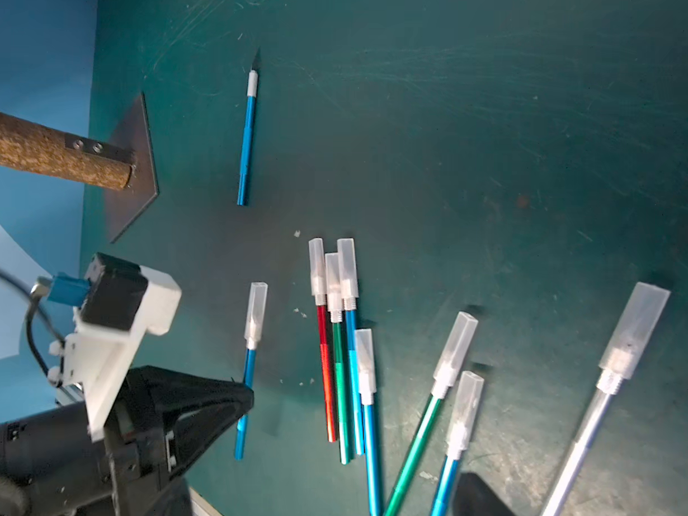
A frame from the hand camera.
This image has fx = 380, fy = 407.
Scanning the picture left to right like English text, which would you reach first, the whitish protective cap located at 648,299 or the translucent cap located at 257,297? the translucent cap
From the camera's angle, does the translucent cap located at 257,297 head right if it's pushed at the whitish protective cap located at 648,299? yes
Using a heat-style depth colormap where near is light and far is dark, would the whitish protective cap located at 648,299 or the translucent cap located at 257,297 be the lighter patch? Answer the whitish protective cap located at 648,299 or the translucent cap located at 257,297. the whitish protective cap
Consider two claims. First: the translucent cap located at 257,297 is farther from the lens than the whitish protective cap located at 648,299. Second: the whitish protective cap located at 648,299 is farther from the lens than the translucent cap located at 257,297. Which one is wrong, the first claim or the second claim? the second claim
